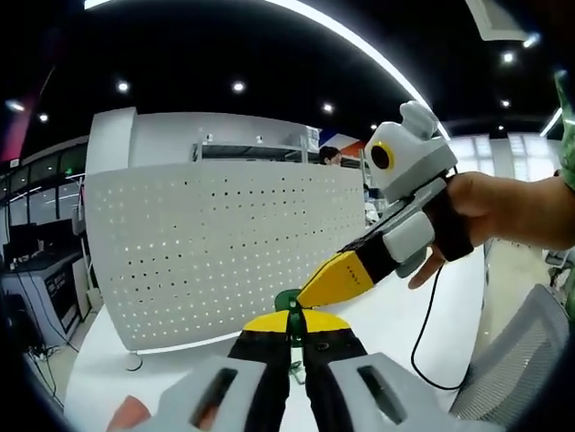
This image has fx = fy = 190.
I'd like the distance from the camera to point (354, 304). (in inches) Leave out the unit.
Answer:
17.9
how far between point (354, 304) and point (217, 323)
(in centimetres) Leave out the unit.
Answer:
34.5
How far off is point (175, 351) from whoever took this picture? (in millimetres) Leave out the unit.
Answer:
277
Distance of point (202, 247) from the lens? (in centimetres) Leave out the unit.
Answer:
32.8
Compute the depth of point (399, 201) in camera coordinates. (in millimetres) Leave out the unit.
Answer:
158
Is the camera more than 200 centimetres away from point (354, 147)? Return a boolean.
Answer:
true
